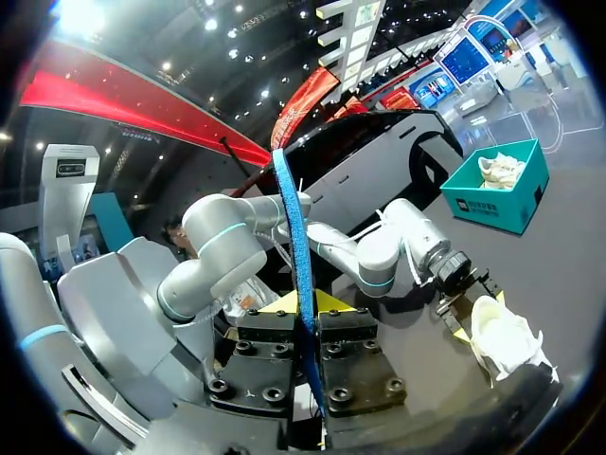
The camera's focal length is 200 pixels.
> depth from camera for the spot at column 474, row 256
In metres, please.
~0.419 metres.
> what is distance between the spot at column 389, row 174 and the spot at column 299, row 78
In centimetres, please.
~584.0 centimetres.
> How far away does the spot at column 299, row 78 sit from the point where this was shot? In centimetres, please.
~597.5 centimetres.
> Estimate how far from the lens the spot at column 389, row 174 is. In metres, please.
~2.472 metres.
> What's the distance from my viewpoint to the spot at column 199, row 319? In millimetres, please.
~442 millimetres.
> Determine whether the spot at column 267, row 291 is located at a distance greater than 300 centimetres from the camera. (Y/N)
N.
